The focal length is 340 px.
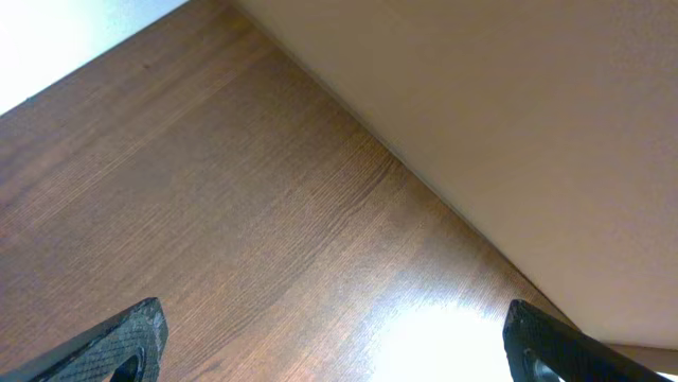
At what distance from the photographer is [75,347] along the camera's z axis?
66 millimetres

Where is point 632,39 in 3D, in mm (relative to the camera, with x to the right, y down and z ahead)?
(209, -105, 240)

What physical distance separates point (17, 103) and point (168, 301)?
33.1cm

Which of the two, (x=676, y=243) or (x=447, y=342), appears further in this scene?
(x=447, y=342)

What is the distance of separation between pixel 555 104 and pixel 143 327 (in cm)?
35.1

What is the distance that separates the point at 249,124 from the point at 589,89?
0.41 m

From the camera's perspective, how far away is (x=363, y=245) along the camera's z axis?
1.605ft

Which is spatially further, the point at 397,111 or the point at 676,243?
the point at 397,111

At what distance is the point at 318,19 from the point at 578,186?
36.5 cm

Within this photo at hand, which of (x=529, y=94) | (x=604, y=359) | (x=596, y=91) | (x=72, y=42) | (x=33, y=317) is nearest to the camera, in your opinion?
(x=604, y=359)

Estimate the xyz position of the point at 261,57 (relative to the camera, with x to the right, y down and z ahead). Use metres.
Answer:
(-0.118, -0.208, 0.541)

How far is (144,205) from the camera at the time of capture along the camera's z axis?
447 mm

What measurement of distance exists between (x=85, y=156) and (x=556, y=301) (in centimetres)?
69.7

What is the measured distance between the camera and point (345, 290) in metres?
0.47

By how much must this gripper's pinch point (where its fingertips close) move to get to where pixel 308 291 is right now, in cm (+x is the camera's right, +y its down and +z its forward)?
(-3.6, 10.0, 36.2)

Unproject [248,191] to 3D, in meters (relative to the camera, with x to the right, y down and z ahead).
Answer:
(-0.121, 0.003, 0.478)

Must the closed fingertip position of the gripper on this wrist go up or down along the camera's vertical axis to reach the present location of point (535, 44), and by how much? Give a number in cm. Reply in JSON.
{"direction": "up", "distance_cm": 15.7}

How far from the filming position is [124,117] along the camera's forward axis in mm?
473

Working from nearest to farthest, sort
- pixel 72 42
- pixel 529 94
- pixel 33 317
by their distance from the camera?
pixel 529 94
pixel 33 317
pixel 72 42

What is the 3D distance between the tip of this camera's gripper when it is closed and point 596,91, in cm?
30.3

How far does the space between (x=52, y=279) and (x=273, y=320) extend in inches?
10.51

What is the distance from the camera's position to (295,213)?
48.2cm

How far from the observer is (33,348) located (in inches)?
15.06

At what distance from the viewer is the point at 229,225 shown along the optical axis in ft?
1.51

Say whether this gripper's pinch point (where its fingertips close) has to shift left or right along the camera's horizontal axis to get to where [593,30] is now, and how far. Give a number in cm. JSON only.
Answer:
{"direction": "right", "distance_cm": 19.1}

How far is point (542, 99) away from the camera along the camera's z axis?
1.027 feet

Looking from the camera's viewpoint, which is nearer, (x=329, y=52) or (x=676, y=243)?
(x=676, y=243)
